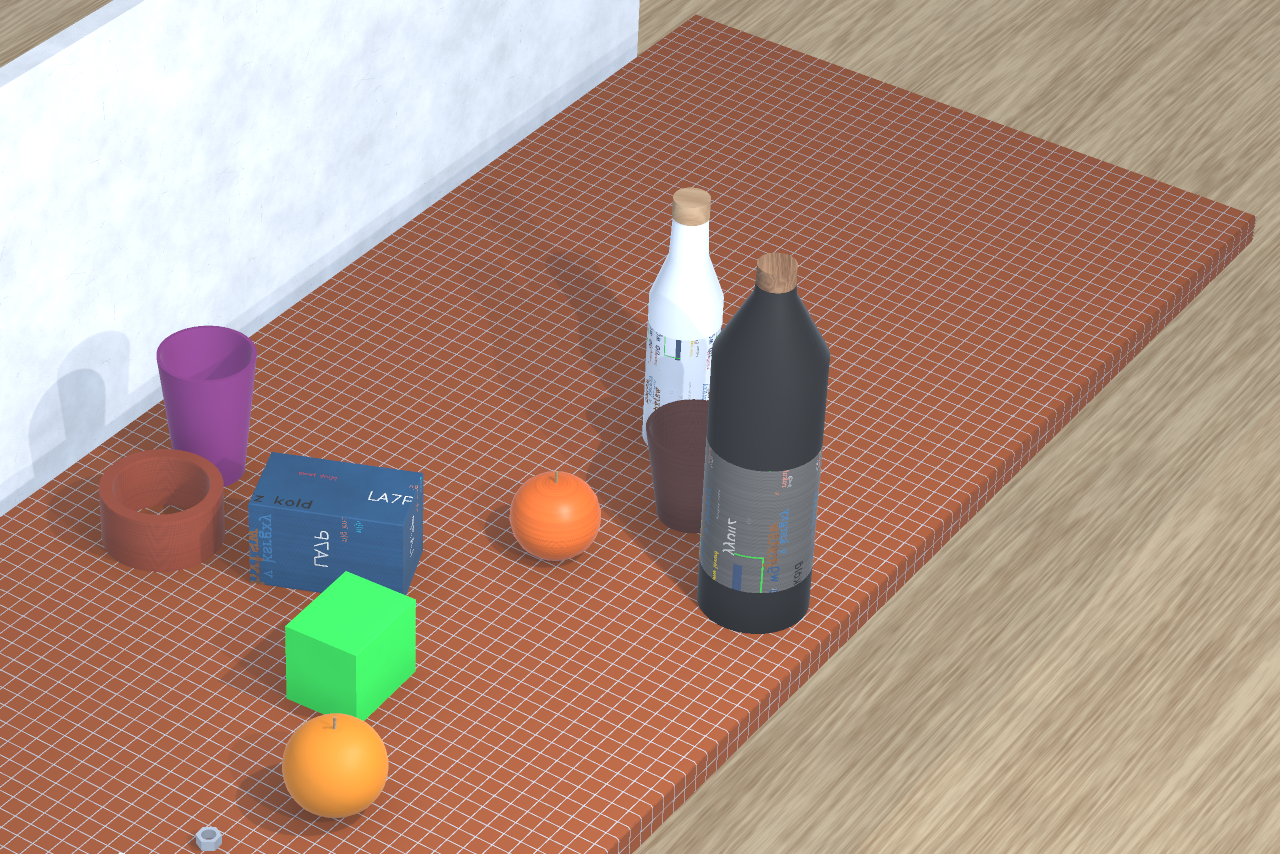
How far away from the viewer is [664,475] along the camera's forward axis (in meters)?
2.931

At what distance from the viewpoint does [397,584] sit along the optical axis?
286.2 cm

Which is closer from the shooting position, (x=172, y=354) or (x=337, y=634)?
(x=337, y=634)

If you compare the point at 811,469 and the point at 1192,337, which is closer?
the point at 811,469

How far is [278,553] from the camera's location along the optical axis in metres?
2.866

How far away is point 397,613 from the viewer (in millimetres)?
2753

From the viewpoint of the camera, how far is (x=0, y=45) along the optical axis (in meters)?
4.774

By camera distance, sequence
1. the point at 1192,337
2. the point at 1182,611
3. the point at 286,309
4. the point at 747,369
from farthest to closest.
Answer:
the point at 1192,337 → the point at 1182,611 → the point at 286,309 → the point at 747,369

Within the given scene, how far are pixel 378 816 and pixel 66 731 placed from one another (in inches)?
9.77

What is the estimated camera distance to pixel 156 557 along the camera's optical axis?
2.886 metres

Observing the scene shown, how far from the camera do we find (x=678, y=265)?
9.696 ft

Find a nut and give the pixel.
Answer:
(207, 834)

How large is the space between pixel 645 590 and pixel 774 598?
113 millimetres

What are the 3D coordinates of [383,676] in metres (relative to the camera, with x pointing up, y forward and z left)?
(-0.185, 2.763, 0.190)

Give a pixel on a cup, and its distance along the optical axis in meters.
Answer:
(209,394), 2.918 meters

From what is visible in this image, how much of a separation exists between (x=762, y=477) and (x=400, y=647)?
298 mm

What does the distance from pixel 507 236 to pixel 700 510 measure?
460 mm

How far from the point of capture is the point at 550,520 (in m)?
2.884

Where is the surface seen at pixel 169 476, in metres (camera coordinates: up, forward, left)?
(-0.039, 2.948, 0.372)
